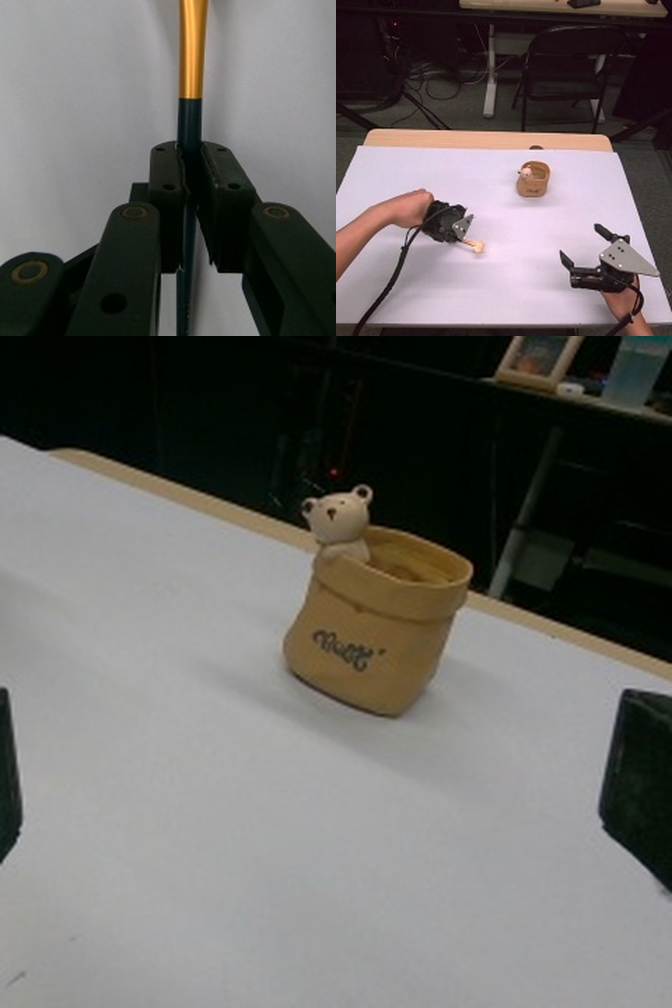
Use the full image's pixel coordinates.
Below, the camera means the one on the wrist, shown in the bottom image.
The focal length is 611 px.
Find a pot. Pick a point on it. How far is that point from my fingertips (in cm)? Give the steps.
Where the fingertips would meet: at (304, 706), depth: about 11.2 cm
Pot: at (379, 637), depth: about 29.4 cm
Forward = object depth - fingertip depth = 29.4 - 11.2 = 18.2 cm
Right of the fingertips: about 5.0 cm
Down from the fingertips: about -2.3 cm
Distance = sqrt(forward^2 + right^2 + down^2) = sqrt(18.2^2 + 5.0^2 + (-2.3)^2) = 19.0 cm
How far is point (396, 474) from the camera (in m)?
2.012
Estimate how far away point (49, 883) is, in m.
0.207
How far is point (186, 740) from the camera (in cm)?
28.2
